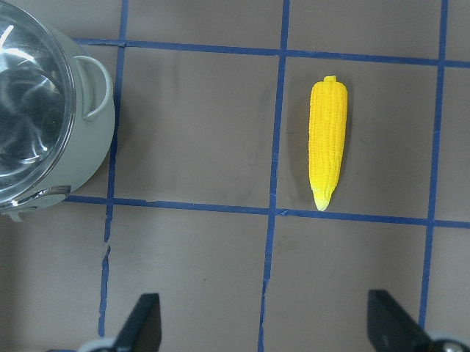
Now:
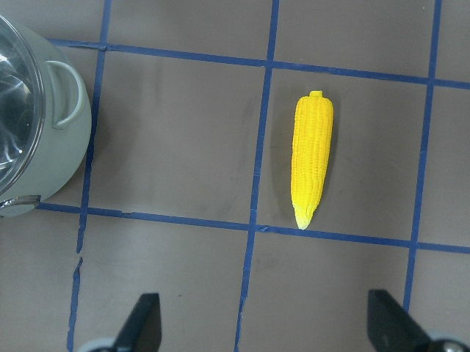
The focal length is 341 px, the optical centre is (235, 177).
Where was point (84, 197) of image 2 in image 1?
[110, 188]
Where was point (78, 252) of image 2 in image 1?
[106, 241]
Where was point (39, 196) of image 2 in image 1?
[69, 186]
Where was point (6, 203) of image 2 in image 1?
[40, 193]
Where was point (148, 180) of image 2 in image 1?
[170, 169]
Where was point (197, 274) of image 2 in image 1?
[220, 259]
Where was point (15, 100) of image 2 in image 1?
[40, 98]
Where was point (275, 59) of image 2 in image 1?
[288, 48]
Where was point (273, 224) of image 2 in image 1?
[292, 207]
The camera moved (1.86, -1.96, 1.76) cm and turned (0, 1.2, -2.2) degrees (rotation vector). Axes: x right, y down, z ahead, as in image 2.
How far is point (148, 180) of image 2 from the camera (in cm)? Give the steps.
In image 1: (170, 169)
Lens distortion: small
With the camera's turn undone = (170, 169) rotated by (0, -1.2, 2.2) degrees = (163, 166)
Parallax in x = 163 - 148 = 15 px
Pixels from centre = 163 - 235 = -72 px
Depth = (focal length · move right - pixels from centre · move ahead) / parallax = (341 · 1.86 - (-72) · 1.76) / 15 = (634.26 - (-126.72)) / 15 = 760.98 / 15 = 50.7 cm
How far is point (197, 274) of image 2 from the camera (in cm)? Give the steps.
In image 1: (220, 259)
Lens distortion: small
With the camera's turn undone = (220, 259) rotated by (0, -1.2, 2.2) degrees = (210, 258)
Parallax in y = 258 - 274 = -16 px
Pixels from centre = 258 - 177 = 81 px
Depth = (focal length · move down - pixels from centre · move ahead) / parallax = (341 · (-1.96) - 81 · 1.76) / (-16) = (-668.36 - 142.56) / (-16) = -810.92 / (-16) = 50.7 cm
